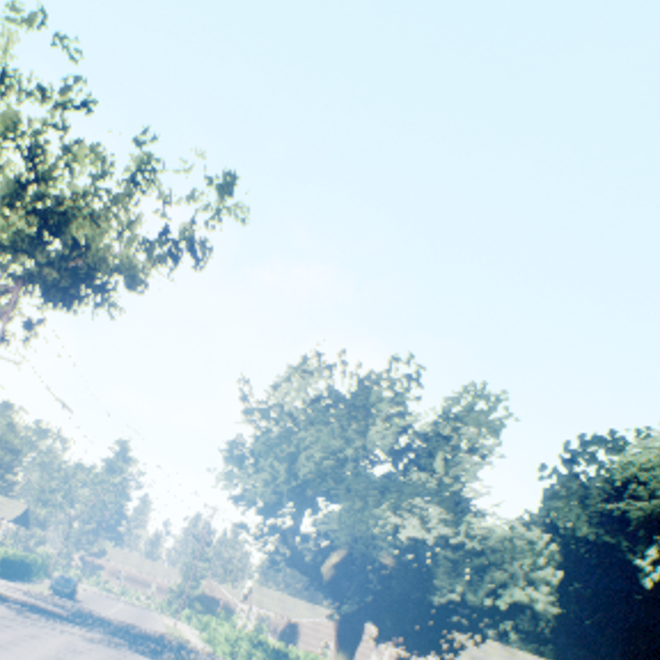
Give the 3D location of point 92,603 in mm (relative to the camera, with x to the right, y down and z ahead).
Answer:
(-19341, 22534, 55281)

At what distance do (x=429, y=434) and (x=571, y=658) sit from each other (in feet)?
154

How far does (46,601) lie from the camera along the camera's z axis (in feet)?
132

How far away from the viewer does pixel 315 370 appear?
2773cm

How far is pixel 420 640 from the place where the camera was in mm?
26976

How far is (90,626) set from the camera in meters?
34.1

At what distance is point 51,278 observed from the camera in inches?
991

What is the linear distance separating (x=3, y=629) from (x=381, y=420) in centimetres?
1757

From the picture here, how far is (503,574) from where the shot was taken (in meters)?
24.4

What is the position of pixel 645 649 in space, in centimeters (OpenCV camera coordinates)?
(2432, 2555, 6011)

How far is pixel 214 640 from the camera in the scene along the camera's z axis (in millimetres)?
51232

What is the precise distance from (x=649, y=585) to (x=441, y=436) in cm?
2905

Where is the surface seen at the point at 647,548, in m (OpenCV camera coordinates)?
(21.47, 15.75, 54.61)

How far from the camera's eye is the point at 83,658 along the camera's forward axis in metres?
21.8

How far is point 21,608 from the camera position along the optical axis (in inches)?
1218

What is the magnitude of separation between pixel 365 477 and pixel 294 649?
43633 millimetres

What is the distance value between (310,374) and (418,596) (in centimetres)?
924
